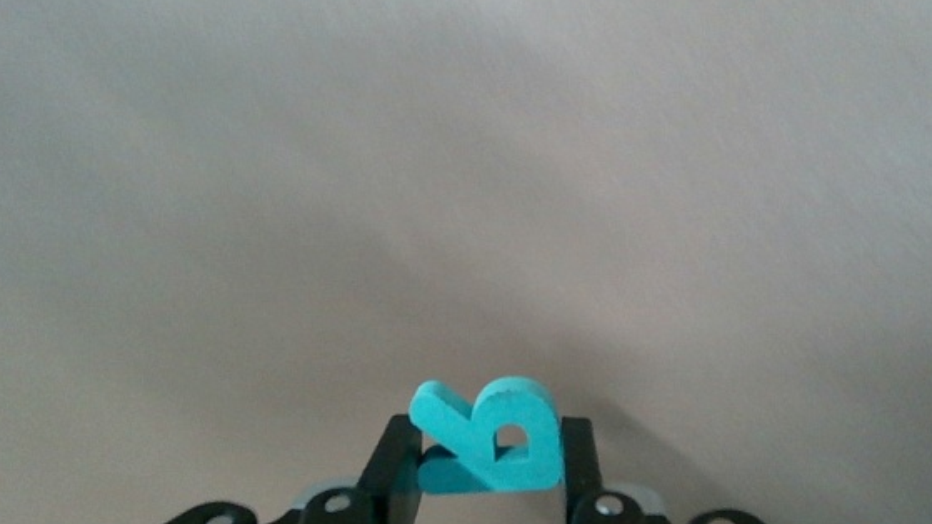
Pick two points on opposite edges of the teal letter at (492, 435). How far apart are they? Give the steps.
True size ≈ 2.9 cm
Endpoints: (431, 438), (558, 433)
Apparent size = √((558 − 431)² + (438 − 433)²) = 127 px
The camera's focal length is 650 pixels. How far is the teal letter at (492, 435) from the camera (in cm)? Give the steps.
Distance = focal length × true size ÷ apparent size = 650 × 2.9 ÷ 127 = 14.8 cm
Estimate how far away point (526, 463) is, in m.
0.150
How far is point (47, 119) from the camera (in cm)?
21.5
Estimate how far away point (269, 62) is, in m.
0.198
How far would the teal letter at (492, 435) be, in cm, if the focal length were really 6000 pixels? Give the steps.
Distance = focal length × true size ÷ apparent size = 6000 × 2.9 ÷ 127 = 137.0 cm
